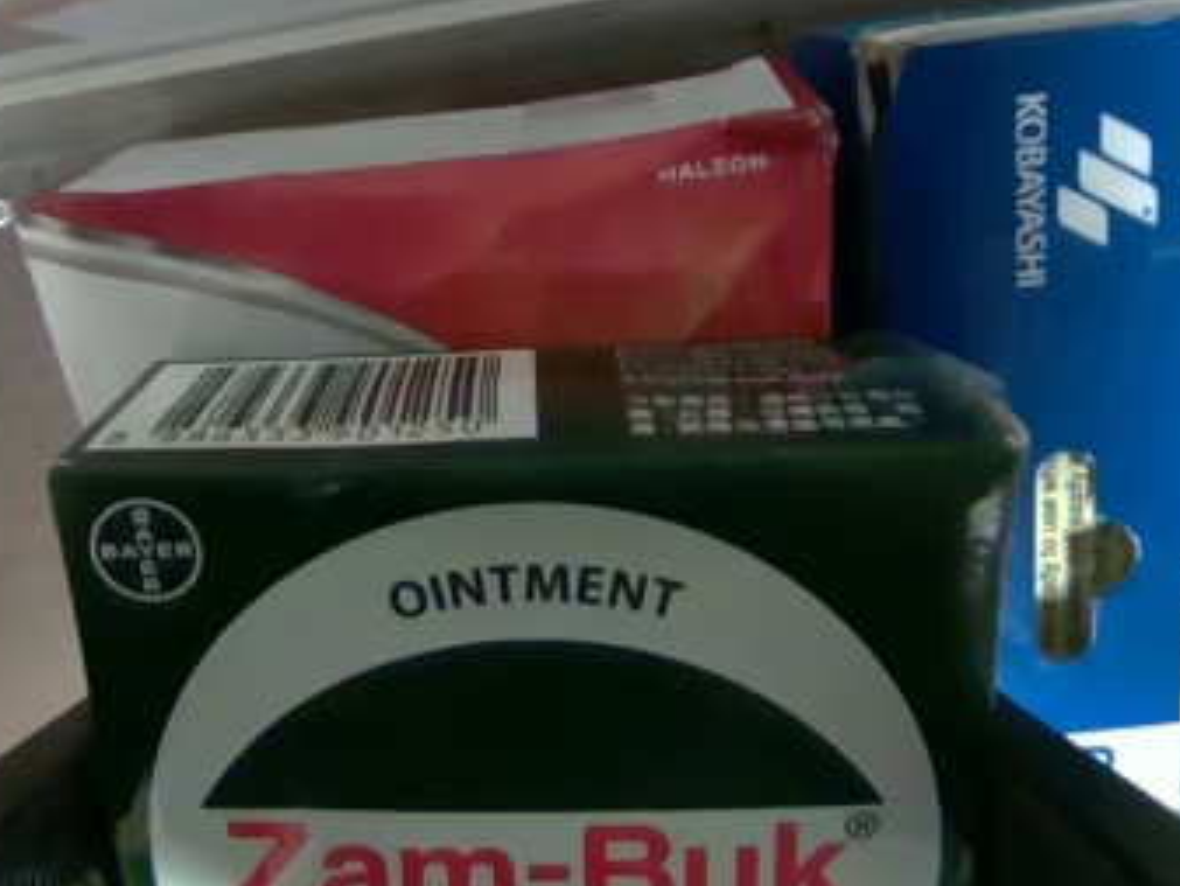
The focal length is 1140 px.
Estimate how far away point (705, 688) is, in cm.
7.3
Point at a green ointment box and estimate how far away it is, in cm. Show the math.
Location: (533, 611)
Endpoints: (86, 660), (993, 655)
Size in pixels = sqrt((993 - 86)^2 + (660 - 655)^2) = 907 px
Actual size: about 5.9 cm
Distance = focal length * actual size / size in pixels = 1140 * 5.9 / 907 = 7.4 cm
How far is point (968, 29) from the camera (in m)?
0.098
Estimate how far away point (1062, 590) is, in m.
0.110
